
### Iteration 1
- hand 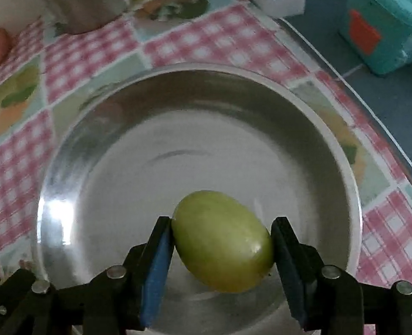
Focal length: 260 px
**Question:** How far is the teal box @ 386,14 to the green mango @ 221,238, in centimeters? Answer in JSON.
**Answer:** {"estimate_cm": 20.5}

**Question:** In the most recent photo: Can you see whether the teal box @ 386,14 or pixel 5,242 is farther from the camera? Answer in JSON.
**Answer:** {"estimate": "pixel 5,242"}

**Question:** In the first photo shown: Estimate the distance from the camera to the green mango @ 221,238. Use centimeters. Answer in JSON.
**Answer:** {"estimate_cm": 9.9}


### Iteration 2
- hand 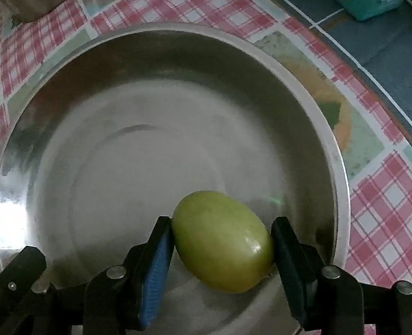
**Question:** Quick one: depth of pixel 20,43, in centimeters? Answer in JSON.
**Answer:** {"estimate_cm": 22.4}

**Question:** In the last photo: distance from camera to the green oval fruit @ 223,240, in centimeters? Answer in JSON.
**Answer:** {"estimate_cm": 9.9}

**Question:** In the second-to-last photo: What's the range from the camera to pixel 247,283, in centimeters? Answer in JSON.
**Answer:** {"estimate_cm": 10.0}

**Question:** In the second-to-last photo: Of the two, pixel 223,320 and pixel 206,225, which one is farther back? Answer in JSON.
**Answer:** {"estimate": "pixel 223,320"}

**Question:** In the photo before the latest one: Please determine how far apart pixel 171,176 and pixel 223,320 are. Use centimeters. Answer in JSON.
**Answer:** {"estimate_cm": 11.4}

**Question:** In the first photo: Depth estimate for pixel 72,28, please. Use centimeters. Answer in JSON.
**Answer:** {"estimate_cm": 27.5}

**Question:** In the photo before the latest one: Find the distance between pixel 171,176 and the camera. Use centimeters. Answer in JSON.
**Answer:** {"estimate_cm": 19.9}

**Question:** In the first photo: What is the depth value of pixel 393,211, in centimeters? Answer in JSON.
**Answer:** {"estimate_cm": 16.0}

